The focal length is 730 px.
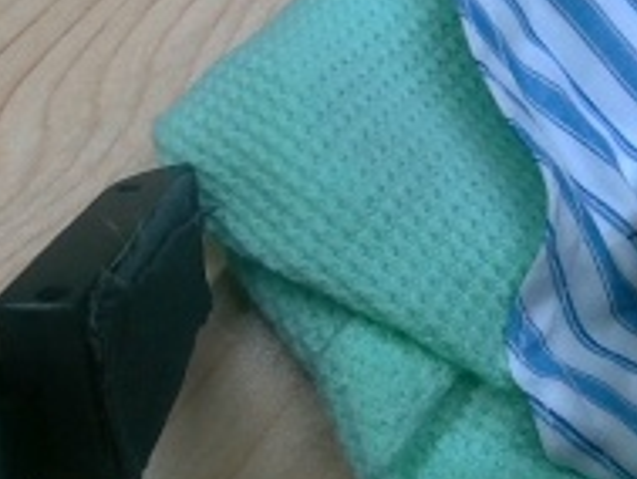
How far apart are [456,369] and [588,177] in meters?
0.029

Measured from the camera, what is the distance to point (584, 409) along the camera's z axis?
82 mm

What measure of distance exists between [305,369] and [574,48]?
0.057 m

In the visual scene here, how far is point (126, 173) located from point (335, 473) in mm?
56

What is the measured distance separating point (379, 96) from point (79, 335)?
5.1 centimetres

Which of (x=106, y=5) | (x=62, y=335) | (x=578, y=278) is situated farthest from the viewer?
(x=106, y=5)

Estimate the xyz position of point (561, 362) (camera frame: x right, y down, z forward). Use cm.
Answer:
(2.9, 1.4, 8.4)

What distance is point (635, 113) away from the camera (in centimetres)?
9.4

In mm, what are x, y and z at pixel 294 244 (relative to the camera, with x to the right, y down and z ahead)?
(-3, 1, 90)

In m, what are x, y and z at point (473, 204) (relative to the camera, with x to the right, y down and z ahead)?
(0.020, -0.005, 0.092)

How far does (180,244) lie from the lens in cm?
8.3

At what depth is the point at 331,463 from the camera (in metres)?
0.096

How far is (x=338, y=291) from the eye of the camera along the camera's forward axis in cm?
8.8

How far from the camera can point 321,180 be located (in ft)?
0.302

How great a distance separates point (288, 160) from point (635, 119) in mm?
46

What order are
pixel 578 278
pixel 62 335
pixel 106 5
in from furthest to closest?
pixel 106 5 > pixel 578 278 > pixel 62 335

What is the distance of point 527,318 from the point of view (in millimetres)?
86

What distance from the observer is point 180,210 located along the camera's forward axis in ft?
0.281

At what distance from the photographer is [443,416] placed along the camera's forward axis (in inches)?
3.35

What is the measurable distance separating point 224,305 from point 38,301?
34 mm

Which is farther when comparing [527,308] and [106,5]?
[106,5]

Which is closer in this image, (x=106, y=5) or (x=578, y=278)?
(x=578, y=278)
